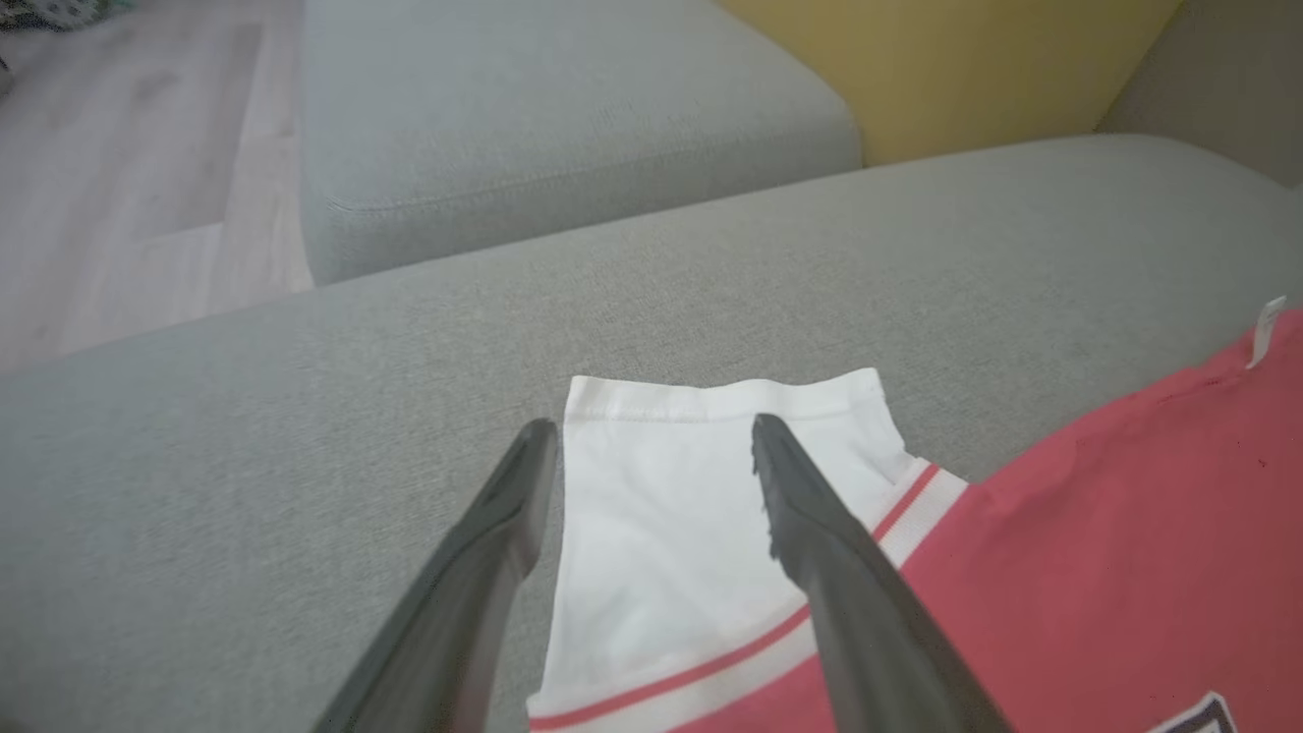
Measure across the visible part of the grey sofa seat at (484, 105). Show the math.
True size ≈ 51.4 cm
Edges: (303, 145), (771, 43)
Size in pixels = sqrt((771 - 303)^2 + (145 - 43)^2) = 479 px
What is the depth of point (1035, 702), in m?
0.151
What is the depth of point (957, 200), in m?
0.336
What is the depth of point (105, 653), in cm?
15.3
